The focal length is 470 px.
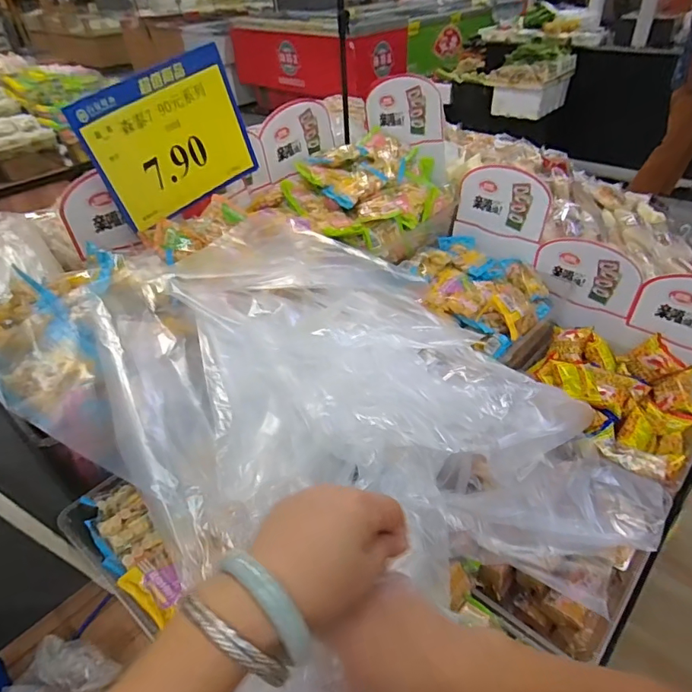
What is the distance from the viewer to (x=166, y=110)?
83.3 centimetres

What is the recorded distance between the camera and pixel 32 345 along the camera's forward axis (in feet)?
1.916

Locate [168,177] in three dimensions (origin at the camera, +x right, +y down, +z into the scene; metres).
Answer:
(-0.309, -0.290, 0.871)

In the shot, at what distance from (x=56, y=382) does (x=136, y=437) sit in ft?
0.402

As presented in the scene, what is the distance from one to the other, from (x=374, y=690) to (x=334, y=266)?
636mm

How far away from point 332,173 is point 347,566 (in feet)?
2.955

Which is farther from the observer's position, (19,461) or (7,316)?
(7,316)

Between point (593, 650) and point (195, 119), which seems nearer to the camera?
point (593, 650)

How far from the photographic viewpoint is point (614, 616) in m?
0.538

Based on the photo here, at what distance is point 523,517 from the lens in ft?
1.905

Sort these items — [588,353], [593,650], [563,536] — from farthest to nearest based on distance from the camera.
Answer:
[588,353], [563,536], [593,650]

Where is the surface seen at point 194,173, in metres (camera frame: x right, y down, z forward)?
(-0.275, -0.310, 0.907)

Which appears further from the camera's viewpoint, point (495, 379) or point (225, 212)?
point (225, 212)

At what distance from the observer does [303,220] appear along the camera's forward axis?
92.1cm

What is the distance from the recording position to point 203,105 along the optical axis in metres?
0.878

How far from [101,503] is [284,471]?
0.801 feet

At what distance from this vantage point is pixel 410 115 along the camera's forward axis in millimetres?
1079

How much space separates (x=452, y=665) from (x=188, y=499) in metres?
0.347

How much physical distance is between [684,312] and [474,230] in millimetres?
451

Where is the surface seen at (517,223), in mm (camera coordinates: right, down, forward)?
(363, -252, 999)

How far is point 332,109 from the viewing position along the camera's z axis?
4.514 ft

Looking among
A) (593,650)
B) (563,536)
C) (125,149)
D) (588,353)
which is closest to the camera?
(593,650)

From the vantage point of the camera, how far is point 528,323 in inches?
32.63
